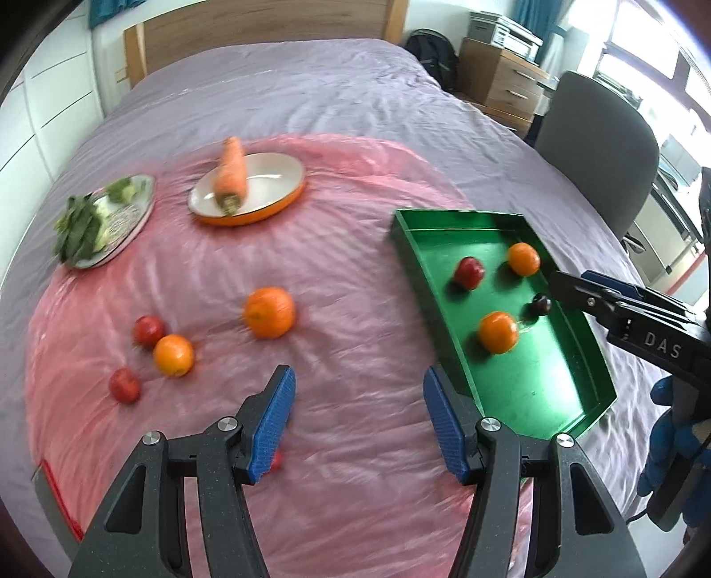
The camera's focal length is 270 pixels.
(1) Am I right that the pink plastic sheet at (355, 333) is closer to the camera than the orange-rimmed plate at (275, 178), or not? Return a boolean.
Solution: True
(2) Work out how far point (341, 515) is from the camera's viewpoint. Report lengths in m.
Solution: 0.161 metres
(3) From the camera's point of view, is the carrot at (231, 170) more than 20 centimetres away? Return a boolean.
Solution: True
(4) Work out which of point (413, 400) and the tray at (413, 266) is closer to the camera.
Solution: Point (413, 400)
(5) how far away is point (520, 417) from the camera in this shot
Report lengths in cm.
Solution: 21.6 centimetres
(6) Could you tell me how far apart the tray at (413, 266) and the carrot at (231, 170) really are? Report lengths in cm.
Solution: 25.7 centimetres
